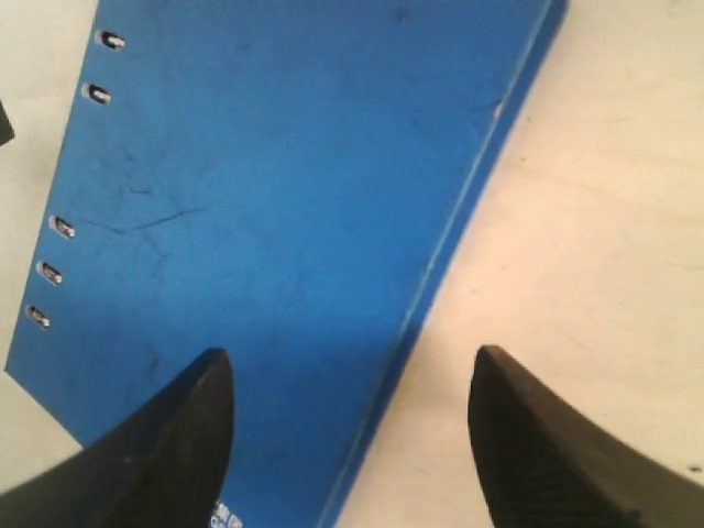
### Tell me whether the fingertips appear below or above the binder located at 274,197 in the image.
Below

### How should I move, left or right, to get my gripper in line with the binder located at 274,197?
Left

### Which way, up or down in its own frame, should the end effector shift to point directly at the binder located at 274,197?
Up

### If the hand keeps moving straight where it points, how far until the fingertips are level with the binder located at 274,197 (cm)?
4.8 cm

